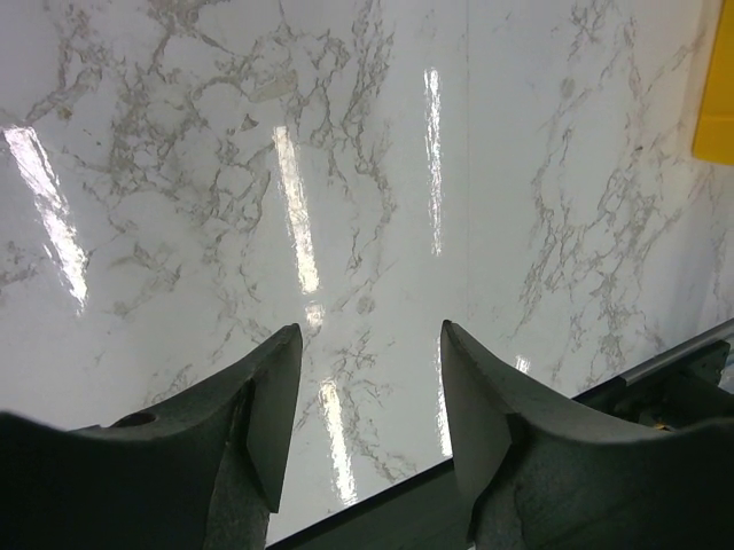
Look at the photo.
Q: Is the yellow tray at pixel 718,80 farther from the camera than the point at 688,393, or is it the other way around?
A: The point at 688,393
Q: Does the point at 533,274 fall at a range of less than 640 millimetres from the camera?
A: Yes
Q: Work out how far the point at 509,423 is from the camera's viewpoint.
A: 74 millimetres
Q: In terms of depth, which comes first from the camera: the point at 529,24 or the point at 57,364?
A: The point at 57,364
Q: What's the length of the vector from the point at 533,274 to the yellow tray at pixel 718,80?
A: 206 millimetres
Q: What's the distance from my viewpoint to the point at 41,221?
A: 191 millimetres
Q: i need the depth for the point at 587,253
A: 362 millimetres
